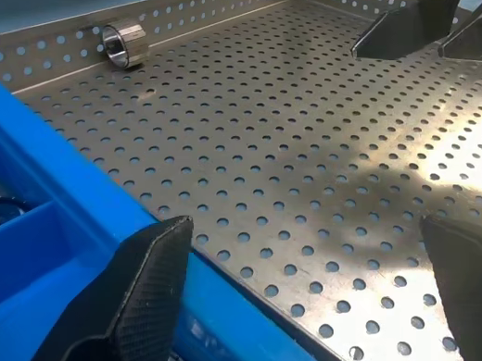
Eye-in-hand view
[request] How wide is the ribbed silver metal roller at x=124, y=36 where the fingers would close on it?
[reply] 3.4cm
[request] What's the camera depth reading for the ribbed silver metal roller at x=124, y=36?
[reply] 29.3cm
